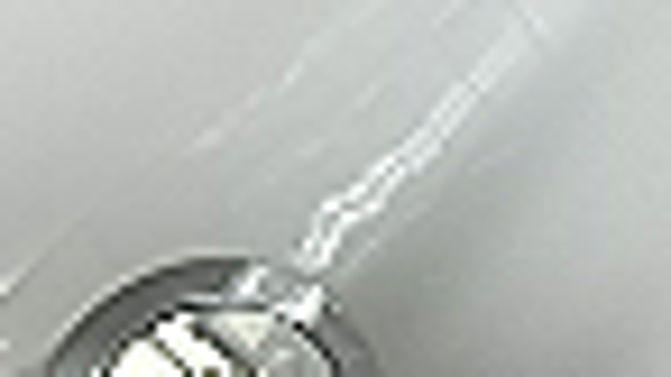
Which of these two is further from the camera: the spot at (510, 160), the spot at (160, 160)?

The spot at (510, 160) is the farther one.

Which of these two is further from the camera: the spot at (59, 234), the spot at (657, 114)?

The spot at (657, 114) is the farther one.

Depth estimate for the spot at (381, 344), please. (Unit: metres) A rough figure will do.

Depth: 0.15 m.

Camera-to-spot at (170, 179) range? (Unit: metres) A rough figure will do.

Looks like 0.15 m.

Depth to the spot at (436, 372), please. (Unit: metres) A rough figure will do.

Roughly 0.16 m from the viewpoint.

Measure how far the spot at (160, 160) and the spot at (59, 234) are from each other. (Unit: metres) A rough figure will do.

Looks like 0.02 m.

